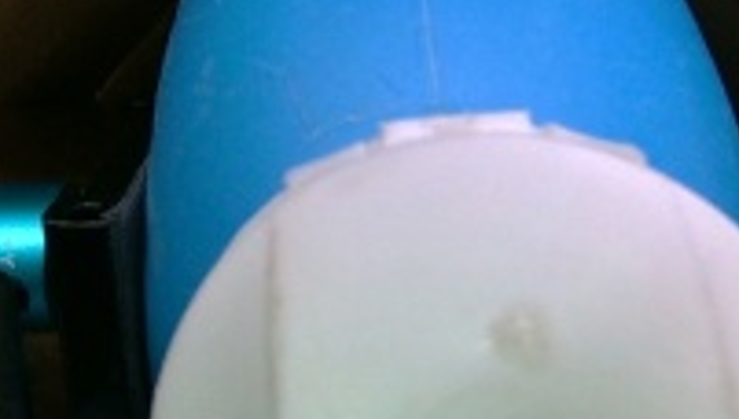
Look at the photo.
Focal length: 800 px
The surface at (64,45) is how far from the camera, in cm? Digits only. 16
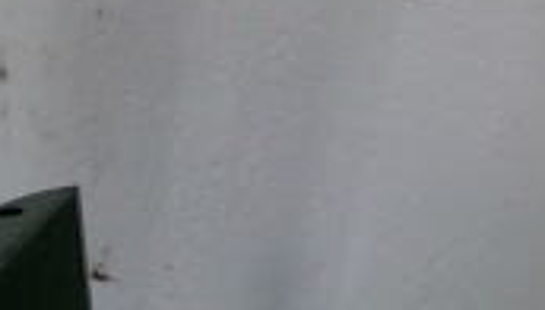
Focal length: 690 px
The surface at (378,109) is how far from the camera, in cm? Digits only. 23
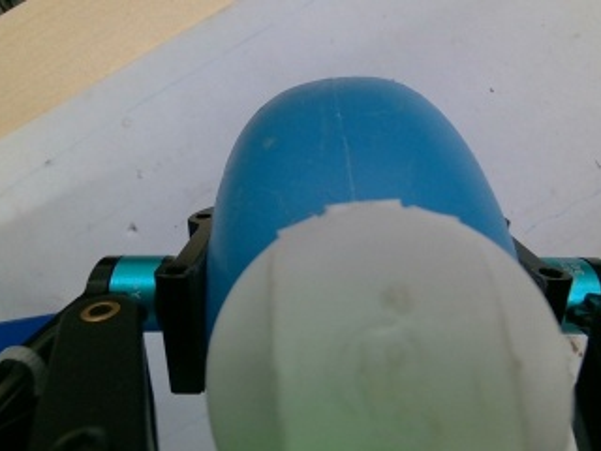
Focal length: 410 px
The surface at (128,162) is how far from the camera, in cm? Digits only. 25
